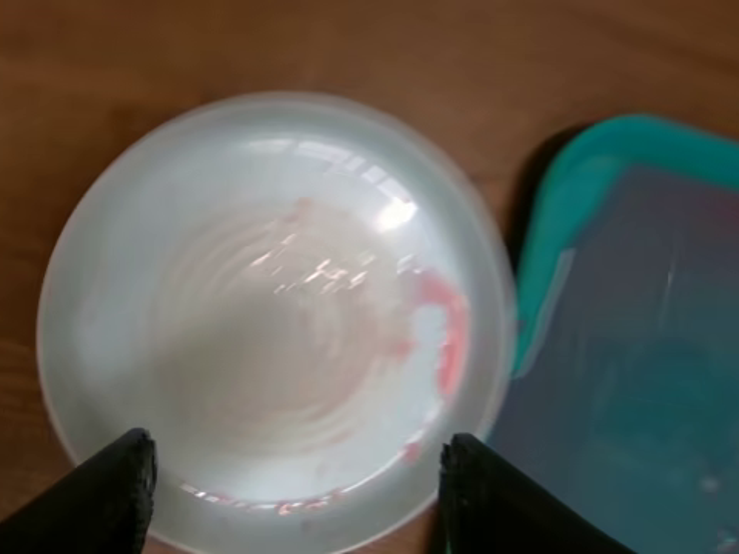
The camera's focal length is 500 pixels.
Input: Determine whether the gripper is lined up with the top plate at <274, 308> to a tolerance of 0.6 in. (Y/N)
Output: N
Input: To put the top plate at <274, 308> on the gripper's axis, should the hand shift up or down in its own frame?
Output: down
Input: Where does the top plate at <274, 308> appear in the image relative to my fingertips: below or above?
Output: above
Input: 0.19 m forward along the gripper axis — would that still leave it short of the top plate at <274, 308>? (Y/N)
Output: N
